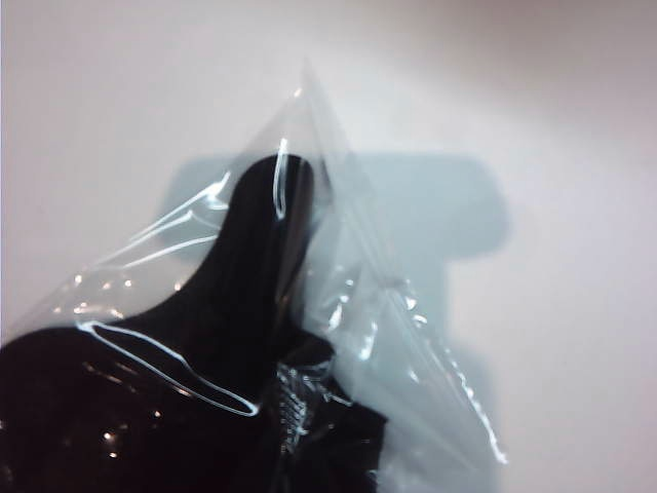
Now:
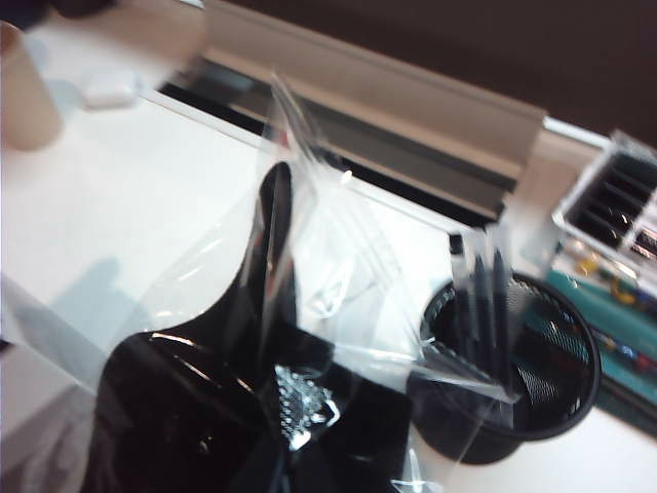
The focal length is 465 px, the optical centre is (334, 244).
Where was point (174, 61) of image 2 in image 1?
out of view
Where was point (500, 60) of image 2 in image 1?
out of view
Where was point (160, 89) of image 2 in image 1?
out of view
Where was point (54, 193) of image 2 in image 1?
out of view
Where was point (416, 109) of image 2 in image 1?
out of view
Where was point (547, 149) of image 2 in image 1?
out of view
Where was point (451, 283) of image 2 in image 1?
out of view
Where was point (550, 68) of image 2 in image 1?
out of view
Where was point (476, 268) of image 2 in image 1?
out of view
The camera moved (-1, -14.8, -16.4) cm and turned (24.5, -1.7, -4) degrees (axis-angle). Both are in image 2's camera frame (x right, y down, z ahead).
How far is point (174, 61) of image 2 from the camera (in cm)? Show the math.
In image 1: out of view, so can't triangulate
Depth ≈ 52.0 cm
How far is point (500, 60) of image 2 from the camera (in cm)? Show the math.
In image 1: out of view, so can't triangulate
Depth ≈ 40.9 cm
